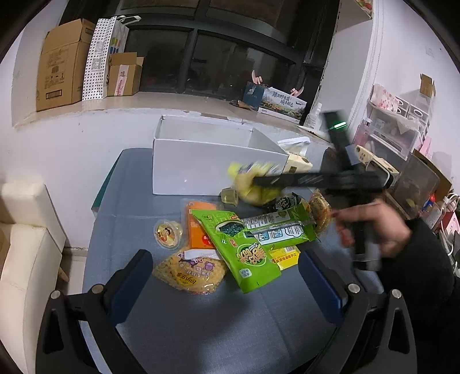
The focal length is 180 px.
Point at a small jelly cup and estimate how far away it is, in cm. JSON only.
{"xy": [168, 232], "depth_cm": 25.1}
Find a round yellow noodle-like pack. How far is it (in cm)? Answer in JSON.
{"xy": [190, 272], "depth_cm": 21.2}
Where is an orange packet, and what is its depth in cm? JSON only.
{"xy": [199, 227], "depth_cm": 26.9}
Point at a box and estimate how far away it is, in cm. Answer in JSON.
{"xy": [201, 164], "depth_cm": 32.8}
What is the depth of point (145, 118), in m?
0.442
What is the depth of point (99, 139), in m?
0.424
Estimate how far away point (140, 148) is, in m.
0.492
